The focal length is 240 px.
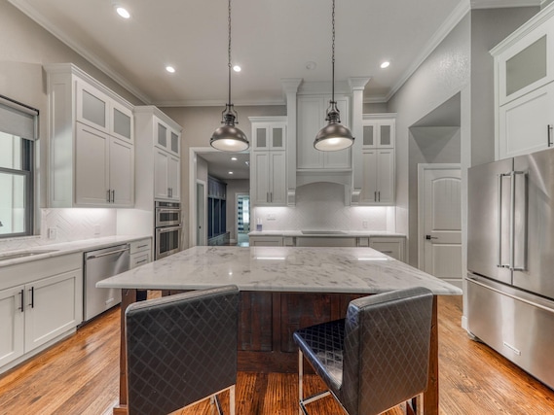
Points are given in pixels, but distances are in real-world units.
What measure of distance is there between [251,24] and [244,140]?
1504 millimetres

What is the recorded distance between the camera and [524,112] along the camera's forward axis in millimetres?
2034

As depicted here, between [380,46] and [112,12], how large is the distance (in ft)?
10.0

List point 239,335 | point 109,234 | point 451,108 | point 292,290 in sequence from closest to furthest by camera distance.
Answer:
point 292,290, point 239,335, point 451,108, point 109,234

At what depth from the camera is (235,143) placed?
87.5 inches

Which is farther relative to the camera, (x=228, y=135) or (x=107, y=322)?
(x=107, y=322)

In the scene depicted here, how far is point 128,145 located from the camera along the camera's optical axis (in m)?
3.58

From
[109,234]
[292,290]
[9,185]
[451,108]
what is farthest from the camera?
[109,234]

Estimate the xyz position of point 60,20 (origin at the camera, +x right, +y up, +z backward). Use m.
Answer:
(-2.33, 2.02, -2.67)

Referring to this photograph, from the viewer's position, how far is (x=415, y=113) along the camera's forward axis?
3.46 m

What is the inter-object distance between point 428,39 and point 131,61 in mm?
3875

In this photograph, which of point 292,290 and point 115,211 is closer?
point 292,290

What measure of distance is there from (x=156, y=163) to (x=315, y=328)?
3.46 m

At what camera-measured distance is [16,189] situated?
251 centimetres

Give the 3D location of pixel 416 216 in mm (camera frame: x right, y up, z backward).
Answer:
(2135, -132, -3719)

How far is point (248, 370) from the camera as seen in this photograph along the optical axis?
1854 millimetres

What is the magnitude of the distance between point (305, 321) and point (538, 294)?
5.56 ft

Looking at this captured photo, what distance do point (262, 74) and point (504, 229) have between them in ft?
11.3

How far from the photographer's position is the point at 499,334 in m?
2.03

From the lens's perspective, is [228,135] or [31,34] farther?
[31,34]

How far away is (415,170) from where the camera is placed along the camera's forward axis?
3.70 meters

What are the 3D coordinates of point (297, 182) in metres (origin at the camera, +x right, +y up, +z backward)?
(0.34, 0.42, -4.09)

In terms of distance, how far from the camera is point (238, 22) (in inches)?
106
